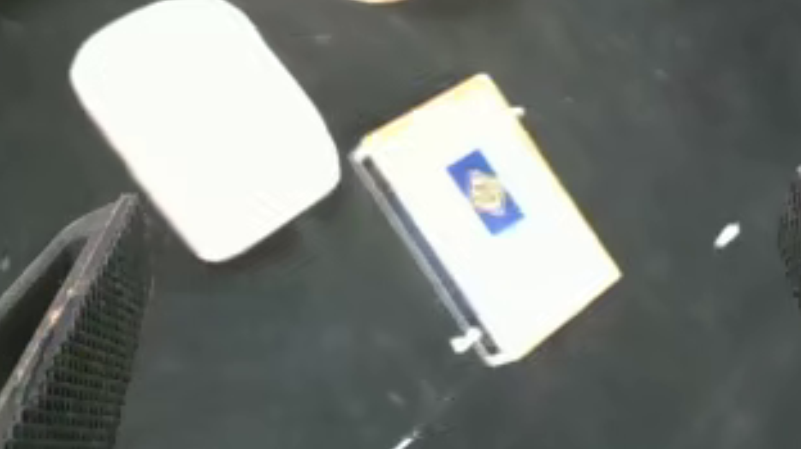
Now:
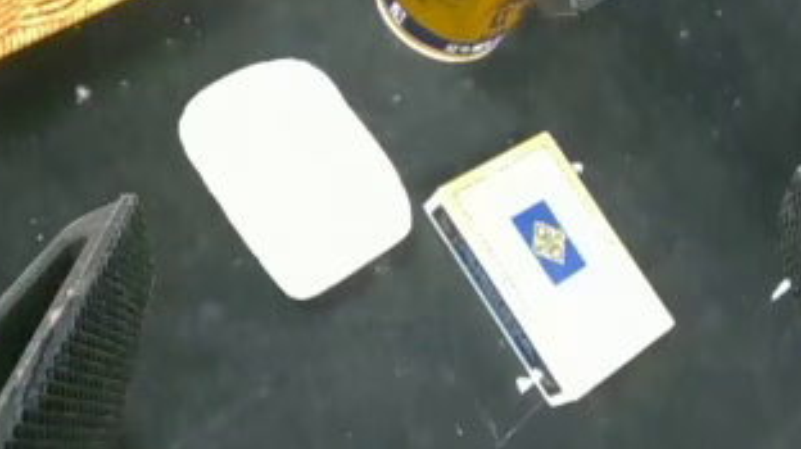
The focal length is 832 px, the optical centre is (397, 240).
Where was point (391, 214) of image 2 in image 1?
[316, 166]
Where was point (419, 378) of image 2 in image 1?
[348, 342]
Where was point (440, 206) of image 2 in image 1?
[368, 156]
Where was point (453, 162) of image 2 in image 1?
[382, 108]
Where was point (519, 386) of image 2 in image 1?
[455, 346]
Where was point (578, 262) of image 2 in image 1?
[517, 214]
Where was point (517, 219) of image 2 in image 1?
[452, 168]
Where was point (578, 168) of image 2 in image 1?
[519, 112]
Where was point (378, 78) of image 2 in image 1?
[297, 17]
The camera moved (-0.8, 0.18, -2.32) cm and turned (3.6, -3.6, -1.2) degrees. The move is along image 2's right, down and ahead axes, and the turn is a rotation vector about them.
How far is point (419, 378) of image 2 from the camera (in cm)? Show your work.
Same point in image 1: (348, 342)
Lens distortion: small
With the camera's turn undone = (348, 342) rotated by (-3.6, 3.6, 1.2) degrees = (397, 395)
Shift in x = 397 − 419 = -22 px
Pixels from centre = 397 − 397 = 0 px
Depth = (focal length × move right − pixels from centre × move ahead) ÷ shift = (832 × (-0.8) − 0 × (-2.32)) ÷ (-22) = (-665.6 − 0) ÷ (-22) = -665.6 ÷ (-22) = 30.3 cm
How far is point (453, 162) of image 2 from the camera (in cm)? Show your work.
Same point in image 1: (382, 108)
Lens distortion: small
With the camera's turn undone = (382, 108) rotated by (-3.6, 3.6, 1.2) degrees = (436, 161)
Shift in x = 436 − 453 = -17 px
Pixels from centre = 436 − 397 = 39 px
Depth = (focal length × move right − pixels from centre × move ahead) ÷ shift = (832 × (-0.8) − 39 × (-2.32)) ÷ (-17) = (-665.6 − (-90.48)) ÷ (-17) = -575.12 ÷ (-17) = 33.8 cm
